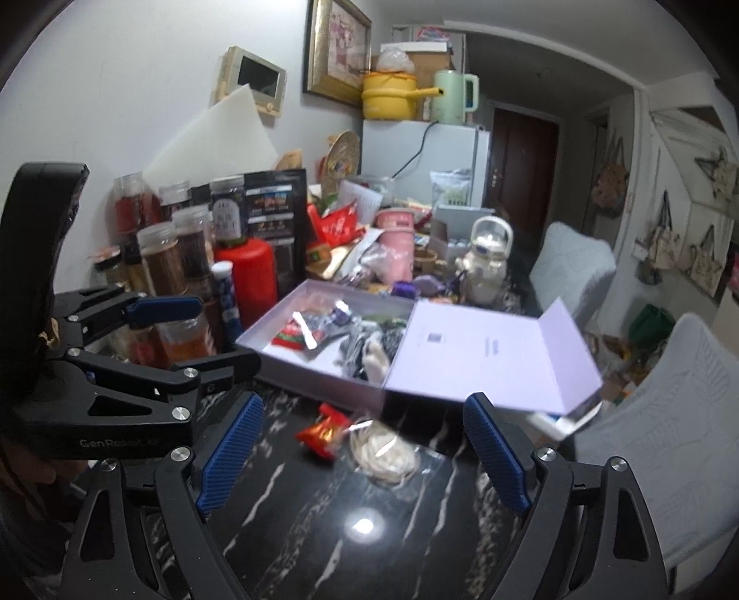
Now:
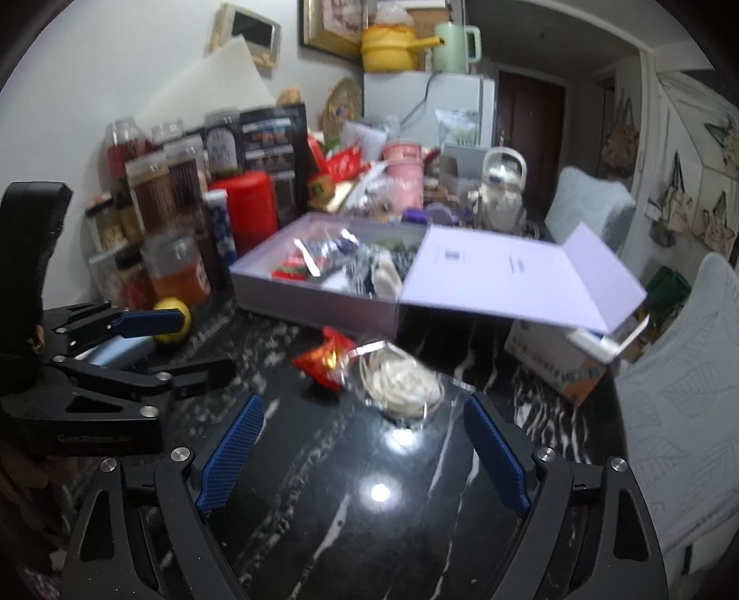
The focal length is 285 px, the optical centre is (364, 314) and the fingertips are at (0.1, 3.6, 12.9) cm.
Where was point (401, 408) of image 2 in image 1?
[383, 476]
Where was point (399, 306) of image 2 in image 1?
[385, 391]
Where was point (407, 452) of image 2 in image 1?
[387, 510]
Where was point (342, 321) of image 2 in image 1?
[336, 397]
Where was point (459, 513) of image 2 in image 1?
[426, 556]
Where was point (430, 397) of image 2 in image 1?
[407, 467]
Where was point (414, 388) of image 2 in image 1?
[395, 459]
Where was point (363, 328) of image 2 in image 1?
[354, 404]
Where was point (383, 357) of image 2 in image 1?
[370, 432]
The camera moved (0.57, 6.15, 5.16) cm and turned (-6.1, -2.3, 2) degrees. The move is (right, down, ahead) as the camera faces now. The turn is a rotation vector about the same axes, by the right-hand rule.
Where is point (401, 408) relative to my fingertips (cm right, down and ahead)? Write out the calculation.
Same point in image 1: (383, 476)
Lens distortion: too large to triangulate
Depth by eye ≈ 22.9 cm
Right of the camera ≈ 3.2 cm
Down from the camera ≈ 7.9 cm
Offset = (right, down, depth) - fingertips = (3.2, 7.9, 22.9) - (0.1, 3.6, 12.9) = (3.1, 4.3, 10.0) cm
Would the fingertips close on that exact spot? no
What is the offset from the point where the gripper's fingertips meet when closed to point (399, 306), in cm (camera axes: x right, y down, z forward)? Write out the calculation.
Same point in image 1: (385, 391)
Lens distortion: small
With the camera's turn undone = (385, 391) rotated by (6.1, 2.3, -2) degrees = (398, 359)
Parallax in y = 359 - 306 = 53 px
Pixels from centre = 359 - 314 = 45 px
Depth = (focal length * move down - pixels from centre * move ahead) / parallax = (285 * 6.15 - 45 * 5.16) / 53 = (1752.75 - 232.2) / 53 = 1520.55 / 53 = 28.7 cm
Right of the camera = (x - centre x) * depth / focal length = (399 - 364) * 28.7 / 285 = 3.5 cm
Down from the camera = (y - centre y) * depth / focal length = (306 - 314) * 28.7 / 285 = -0.8 cm
Offset = (right, down, depth) - fingertips = (3.5, -0.8, 28.7) - (0.1, 3.6, 12.9) = (3.4, -4.4, 15.8) cm
Would the fingertips close on that exact spot? no
